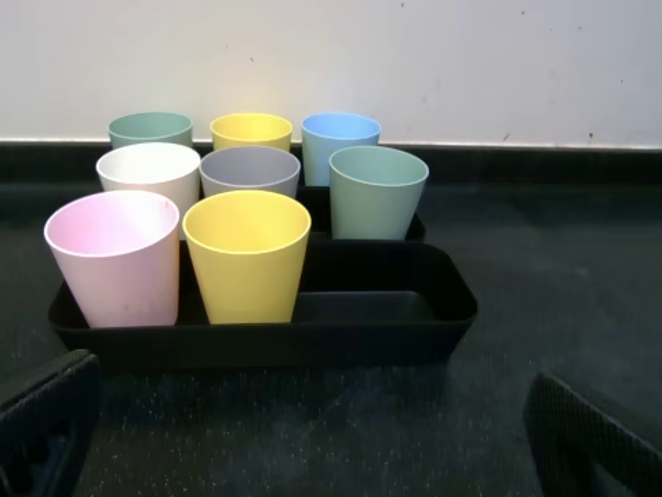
need width of the paler green cup at pixel (388, 205)
7.0cm

What's the minimum gripper opening that fits around the pink cup at pixel (112, 232)?
6.7cm

In this picture, how far from the camera is the pink cup at pixel (112, 232)?
30.1cm

